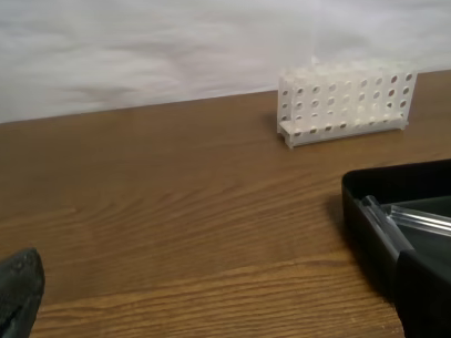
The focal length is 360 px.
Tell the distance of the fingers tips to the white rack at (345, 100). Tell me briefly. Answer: Distance from the fingertips to the white rack: 42.2 cm.
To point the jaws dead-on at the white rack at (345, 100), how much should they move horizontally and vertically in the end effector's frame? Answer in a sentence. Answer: Shift 14.7 cm right and 9.1 cm down.
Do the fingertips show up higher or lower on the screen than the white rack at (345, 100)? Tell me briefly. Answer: In the camera image, the fingertips appear lower than the white rack at (345, 100).
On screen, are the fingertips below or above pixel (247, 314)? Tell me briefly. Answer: The fingertips appear above pixel (247, 314) in the camera image.
